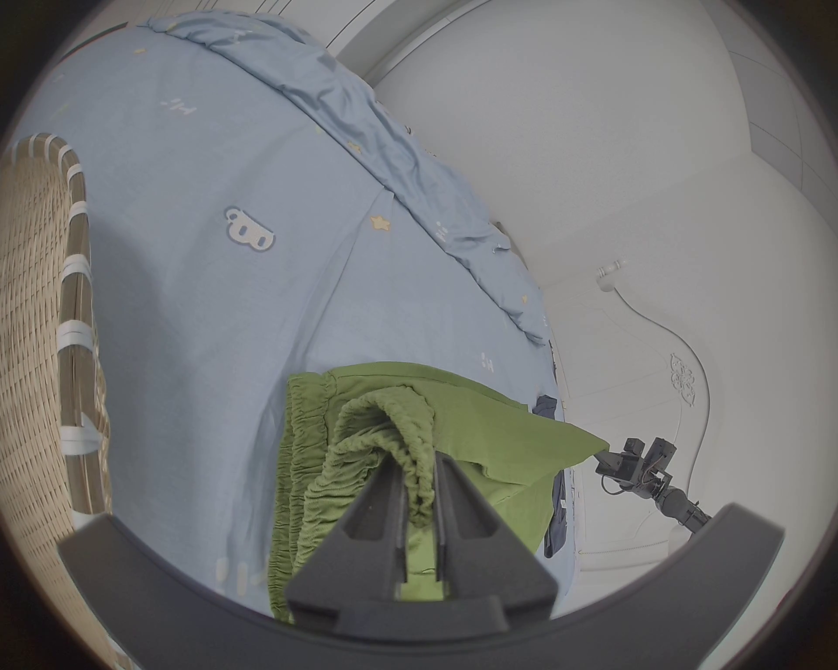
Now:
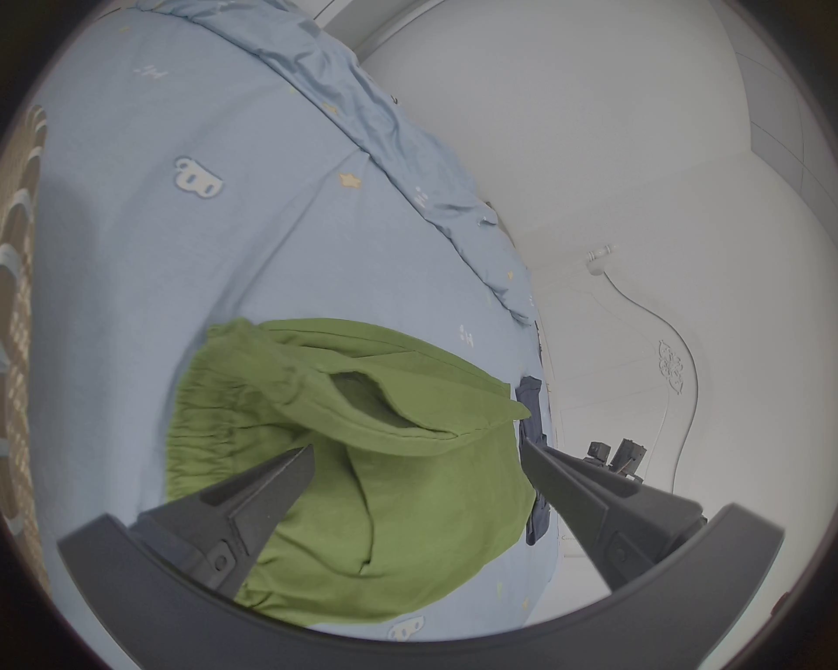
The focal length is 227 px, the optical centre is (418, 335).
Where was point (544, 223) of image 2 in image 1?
[554, 240]
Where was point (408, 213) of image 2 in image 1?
[431, 248]
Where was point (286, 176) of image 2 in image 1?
[327, 225]
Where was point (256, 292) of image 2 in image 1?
[317, 341]
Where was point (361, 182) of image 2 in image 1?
[390, 223]
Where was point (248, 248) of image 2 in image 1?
[306, 300]
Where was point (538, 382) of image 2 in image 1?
[554, 401]
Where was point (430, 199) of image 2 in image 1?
[450, 232]
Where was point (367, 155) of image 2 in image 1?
[391, 194]
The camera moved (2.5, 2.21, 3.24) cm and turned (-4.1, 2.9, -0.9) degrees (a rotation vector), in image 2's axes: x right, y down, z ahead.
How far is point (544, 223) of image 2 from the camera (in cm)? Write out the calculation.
Match in image 1: (554, 240)
Lens distortion: too large to triangulate
Depth by eye ≈ 142.3 cm
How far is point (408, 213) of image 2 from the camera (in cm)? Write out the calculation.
Match in image 1: (431, 248)
Lens distortion: too large to triangulate
Depth by eye ≈ 37.2 cm
